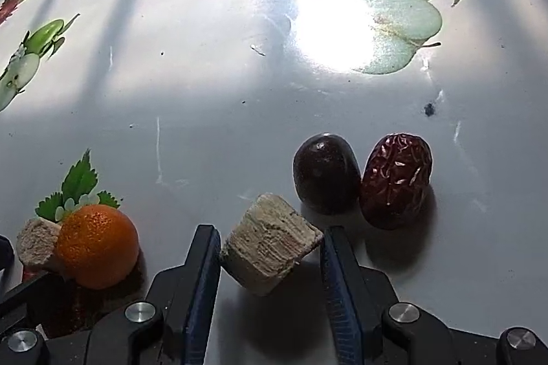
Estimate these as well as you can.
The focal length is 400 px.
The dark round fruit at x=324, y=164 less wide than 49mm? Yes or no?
yes
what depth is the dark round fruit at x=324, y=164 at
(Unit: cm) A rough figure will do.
12
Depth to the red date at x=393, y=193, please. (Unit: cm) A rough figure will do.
11
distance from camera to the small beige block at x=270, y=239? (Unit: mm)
105
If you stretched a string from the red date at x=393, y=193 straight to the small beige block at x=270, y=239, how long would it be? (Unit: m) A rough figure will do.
0.04
